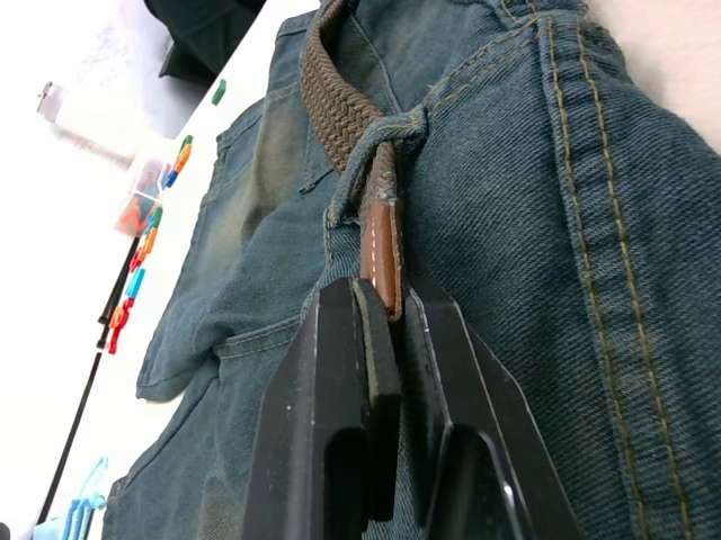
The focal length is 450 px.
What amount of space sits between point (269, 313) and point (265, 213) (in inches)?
3.58

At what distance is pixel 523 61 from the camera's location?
105mm

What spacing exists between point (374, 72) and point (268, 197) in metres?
0.113

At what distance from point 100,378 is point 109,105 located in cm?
44.9

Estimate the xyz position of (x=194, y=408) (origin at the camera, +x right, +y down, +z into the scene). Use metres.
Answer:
(-0.101, 0.085, 0.273)

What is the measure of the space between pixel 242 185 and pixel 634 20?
0.321 m

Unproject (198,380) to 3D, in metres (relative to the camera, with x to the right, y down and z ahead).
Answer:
(-0.101, 0.069, 0.280)

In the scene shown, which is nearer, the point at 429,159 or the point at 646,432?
the point at 646,432

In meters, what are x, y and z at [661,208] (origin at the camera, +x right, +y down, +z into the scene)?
(0.055, -0.011, 0.080)

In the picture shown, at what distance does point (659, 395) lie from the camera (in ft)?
0.233

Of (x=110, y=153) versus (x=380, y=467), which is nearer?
(x=380, y=467)

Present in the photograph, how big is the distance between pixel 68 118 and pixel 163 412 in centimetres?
62.0

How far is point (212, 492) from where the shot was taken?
0.212m

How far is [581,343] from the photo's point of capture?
0.082m

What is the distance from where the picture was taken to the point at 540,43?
0.103 meters

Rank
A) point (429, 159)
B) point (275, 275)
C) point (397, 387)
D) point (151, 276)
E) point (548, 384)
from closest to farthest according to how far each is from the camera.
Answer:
point (397, 387) → point (548, 384) → point (429, 159) → point (275, 275) → point (151, 276)

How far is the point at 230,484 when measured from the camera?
197 millimetres

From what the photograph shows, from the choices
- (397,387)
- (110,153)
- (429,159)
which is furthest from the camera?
(110,153)

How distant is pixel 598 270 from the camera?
0.269ft

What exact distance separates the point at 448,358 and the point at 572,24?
90 mm

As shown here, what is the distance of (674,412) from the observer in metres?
0.069

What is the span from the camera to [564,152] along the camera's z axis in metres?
0.091

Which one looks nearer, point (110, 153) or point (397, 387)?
point (397, 387)
